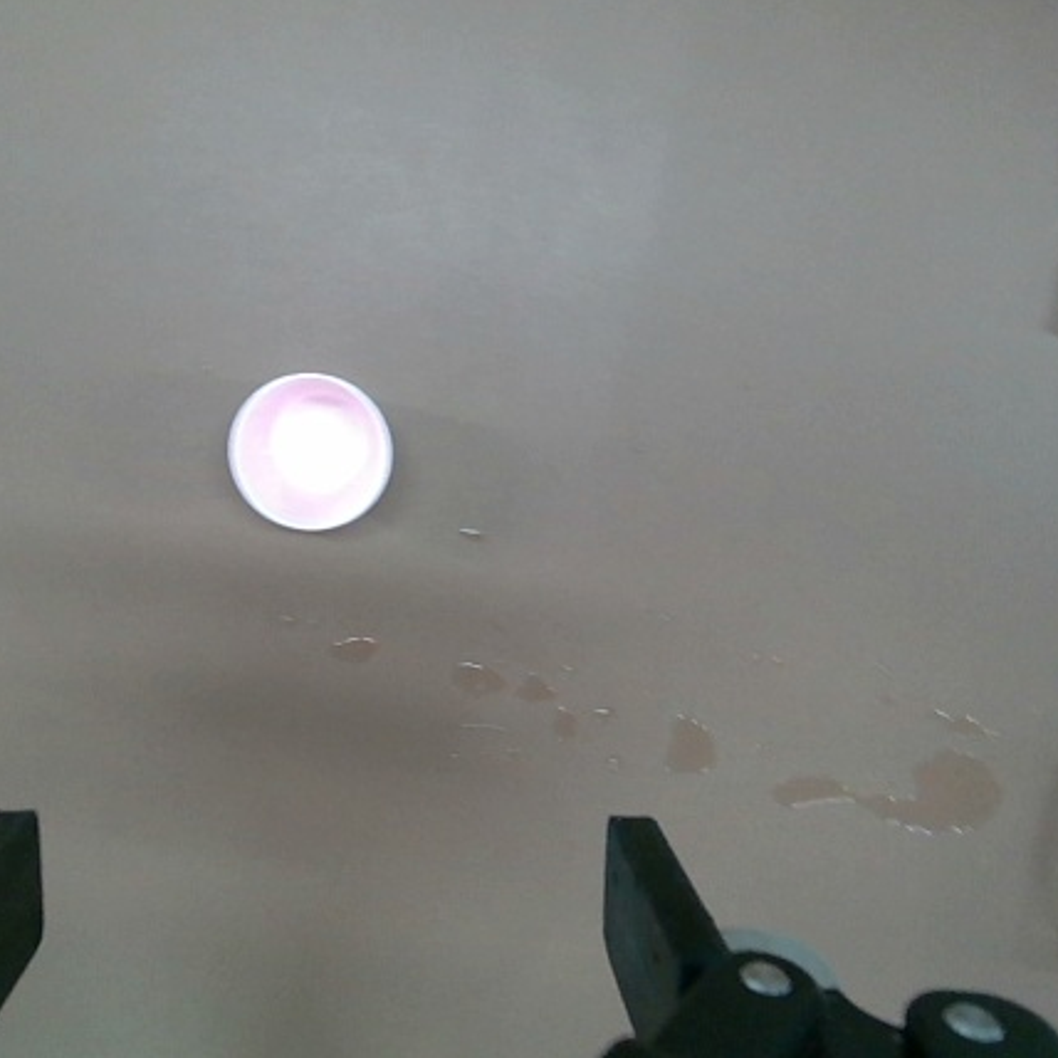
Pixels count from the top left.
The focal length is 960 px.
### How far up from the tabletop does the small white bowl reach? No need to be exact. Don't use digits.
Two centimetres

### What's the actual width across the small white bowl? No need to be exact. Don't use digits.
Nine centimetres

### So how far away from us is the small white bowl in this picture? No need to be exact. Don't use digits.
Fifty-four centimetres

